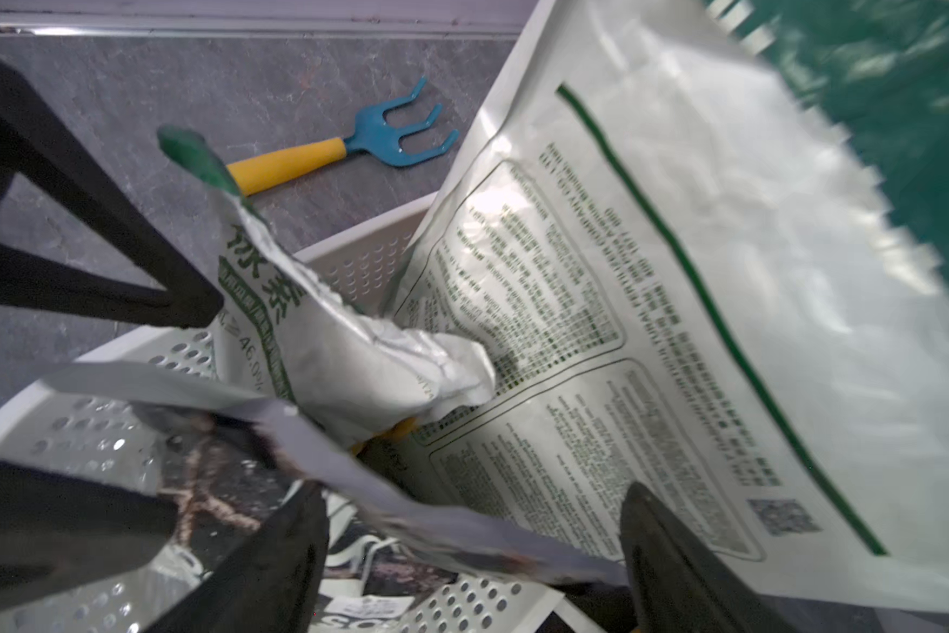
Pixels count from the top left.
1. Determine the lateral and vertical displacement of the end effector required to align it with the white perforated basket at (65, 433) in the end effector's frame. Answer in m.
Move the gripper 0.209 m left and 0.053 m down.
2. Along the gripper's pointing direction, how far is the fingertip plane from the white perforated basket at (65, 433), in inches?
2.9 in forward.
